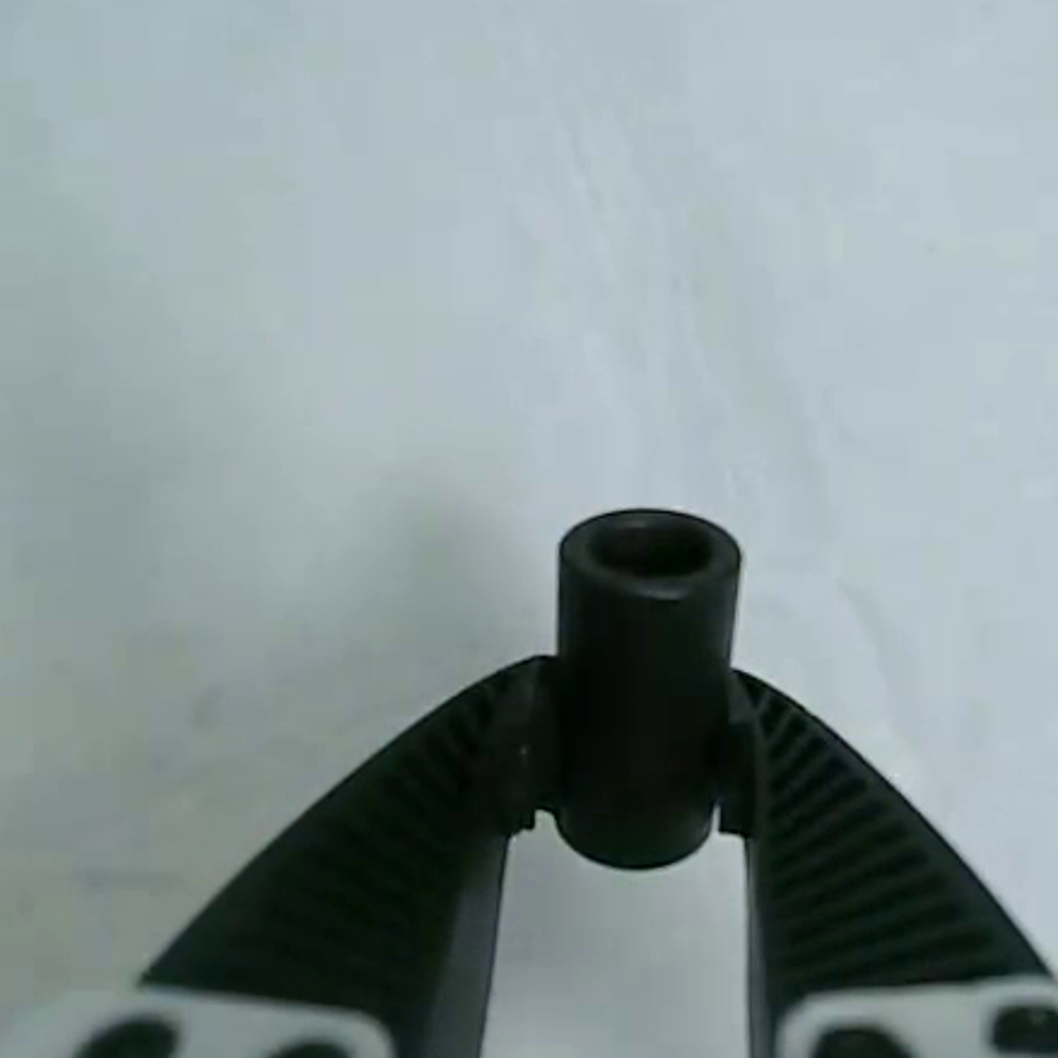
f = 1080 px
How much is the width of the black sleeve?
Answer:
0.020 meters
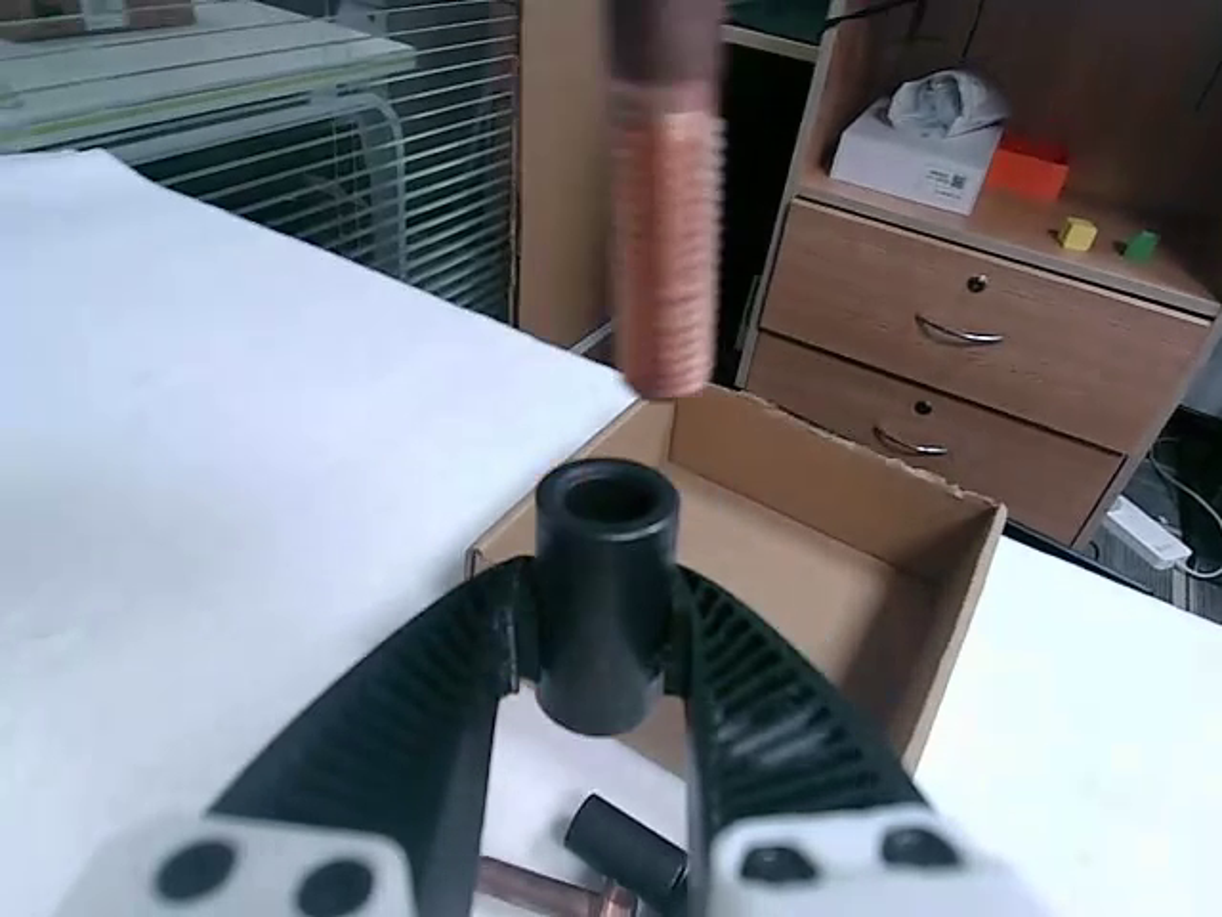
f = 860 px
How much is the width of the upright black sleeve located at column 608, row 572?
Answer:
0.019 meters
